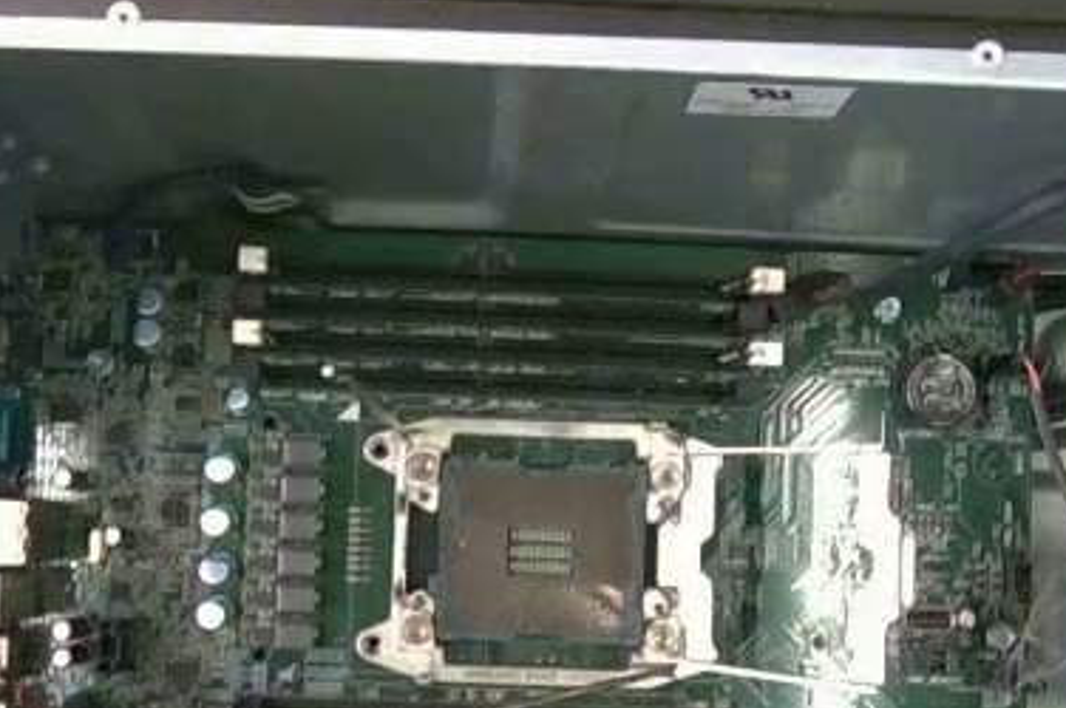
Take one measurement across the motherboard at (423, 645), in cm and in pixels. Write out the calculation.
Real size ≈ 28.5 cm
Endpoints: (8, 635), (1006, 660)
Size in the image = √((1006 − 8)² + (660 − 635)²) = 998 px
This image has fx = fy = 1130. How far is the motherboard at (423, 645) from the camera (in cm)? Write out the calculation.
Distance from the camera = focal length × real size / size in the image = 1130 × 28.5 / 998 = 32.3 cm
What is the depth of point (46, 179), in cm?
28.5
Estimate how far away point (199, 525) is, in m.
0.312
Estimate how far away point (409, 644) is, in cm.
31.5
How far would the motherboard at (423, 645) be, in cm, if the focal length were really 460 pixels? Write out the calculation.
Distance from the camera = focal length × real size / size in the image = 460 × 28.5 / 998 = 13.1 cm
